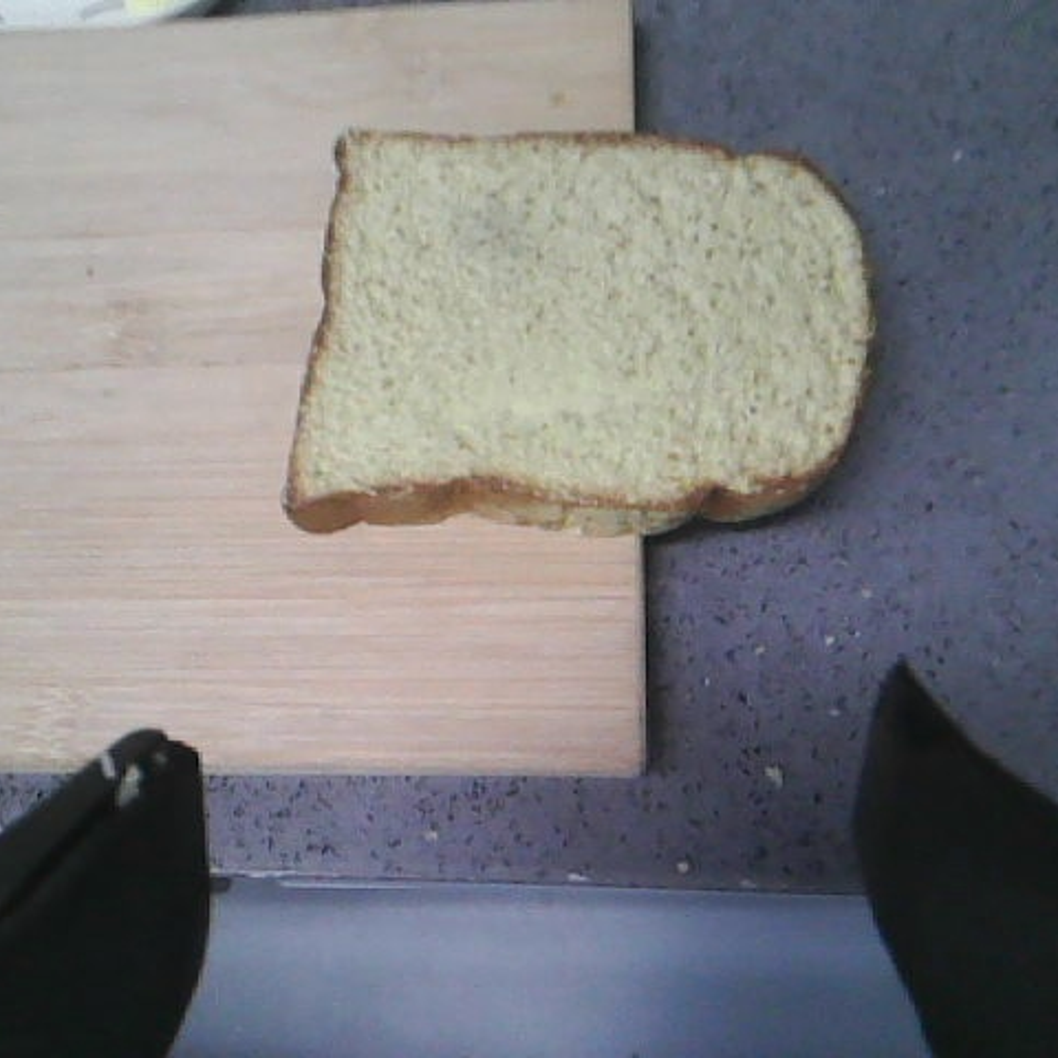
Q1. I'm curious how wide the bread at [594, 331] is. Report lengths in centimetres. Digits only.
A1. 13.7

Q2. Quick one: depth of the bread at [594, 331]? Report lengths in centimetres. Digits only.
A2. 27.1

